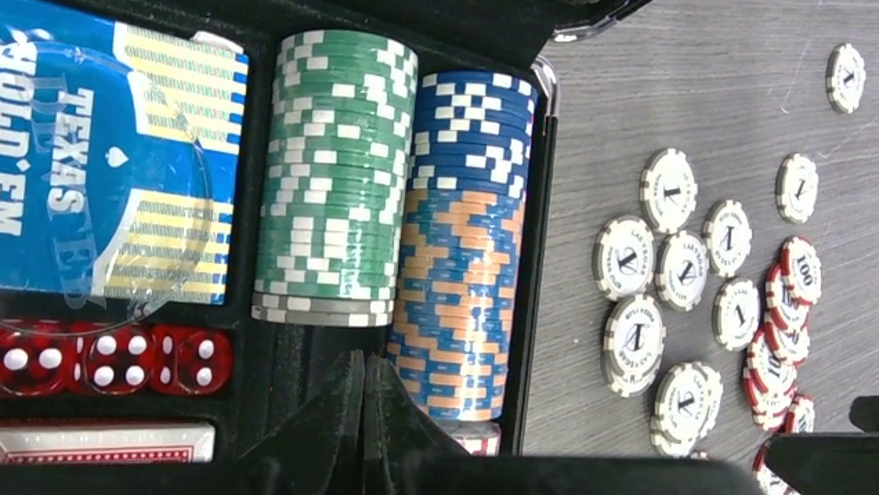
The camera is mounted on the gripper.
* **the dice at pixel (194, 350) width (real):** 0.019 meters
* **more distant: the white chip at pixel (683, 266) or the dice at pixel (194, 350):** the white chip
